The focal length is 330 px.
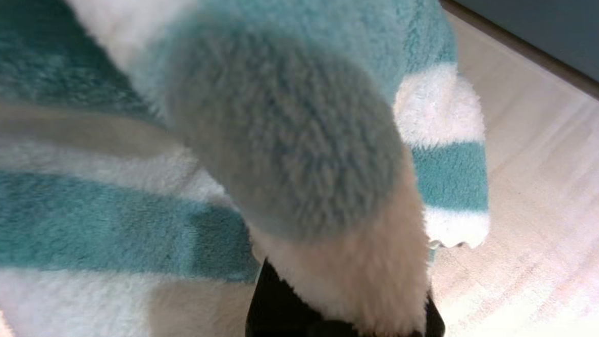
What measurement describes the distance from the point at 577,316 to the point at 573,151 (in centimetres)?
8.0

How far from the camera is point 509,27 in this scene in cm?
19.4

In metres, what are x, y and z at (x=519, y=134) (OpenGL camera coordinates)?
(0.116, 0.018, -0.175)

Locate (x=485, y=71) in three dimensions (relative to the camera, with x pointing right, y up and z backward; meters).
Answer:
(0.108, 0.056, -0.192)

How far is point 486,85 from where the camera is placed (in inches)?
7.44

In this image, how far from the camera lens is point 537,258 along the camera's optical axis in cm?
15.1

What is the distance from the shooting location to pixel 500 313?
5.70 inches

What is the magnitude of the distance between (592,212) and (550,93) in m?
0.07

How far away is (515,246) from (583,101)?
90 mm

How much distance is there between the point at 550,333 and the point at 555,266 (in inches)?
1.14

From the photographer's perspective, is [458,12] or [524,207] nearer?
[524,207]

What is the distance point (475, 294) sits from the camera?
0.491 feet

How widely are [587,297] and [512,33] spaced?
0.15m

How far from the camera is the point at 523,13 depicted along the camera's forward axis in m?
0.18

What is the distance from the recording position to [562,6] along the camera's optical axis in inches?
6.49

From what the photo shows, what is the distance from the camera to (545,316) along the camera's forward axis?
0.14 metres

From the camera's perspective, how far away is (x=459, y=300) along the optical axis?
150 mm

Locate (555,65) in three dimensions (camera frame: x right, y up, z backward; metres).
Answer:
(0.143, 0.057, -0.186)

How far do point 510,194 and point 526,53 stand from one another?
88 mm

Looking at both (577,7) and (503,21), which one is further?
(503,21)
